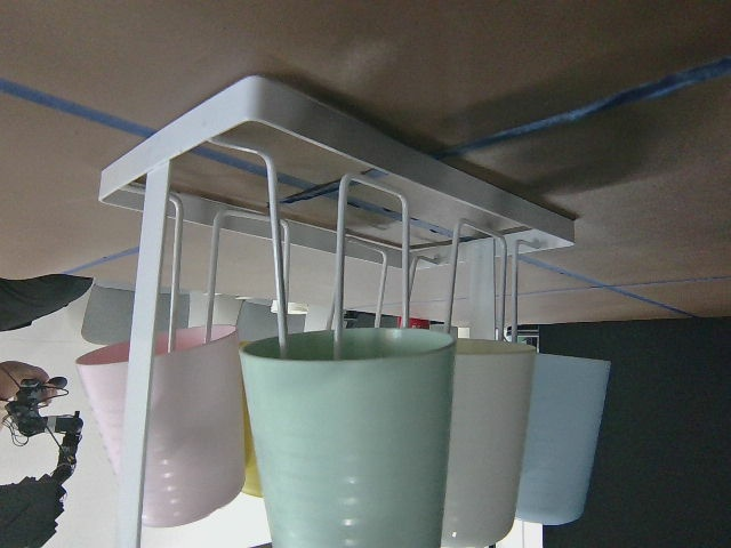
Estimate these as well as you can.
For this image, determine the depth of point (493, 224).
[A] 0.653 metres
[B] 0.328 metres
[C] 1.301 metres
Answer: B
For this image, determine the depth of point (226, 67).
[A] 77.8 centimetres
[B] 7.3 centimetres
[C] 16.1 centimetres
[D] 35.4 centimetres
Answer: C
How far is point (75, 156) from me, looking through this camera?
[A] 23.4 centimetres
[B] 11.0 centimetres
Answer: A
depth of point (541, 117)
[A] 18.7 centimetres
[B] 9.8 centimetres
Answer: A
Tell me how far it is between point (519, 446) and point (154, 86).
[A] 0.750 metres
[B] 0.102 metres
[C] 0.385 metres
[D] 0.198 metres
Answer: D
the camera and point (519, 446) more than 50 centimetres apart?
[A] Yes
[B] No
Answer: B
